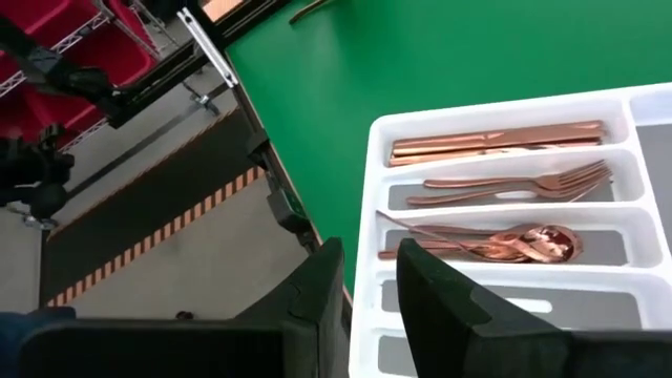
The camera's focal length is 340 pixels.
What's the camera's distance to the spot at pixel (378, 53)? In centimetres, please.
52.6
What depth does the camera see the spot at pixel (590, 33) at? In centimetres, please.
41.8
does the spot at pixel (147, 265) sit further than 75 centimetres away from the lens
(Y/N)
Y
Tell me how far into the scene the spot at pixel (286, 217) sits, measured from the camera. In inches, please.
16.4
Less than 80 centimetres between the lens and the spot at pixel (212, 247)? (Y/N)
N
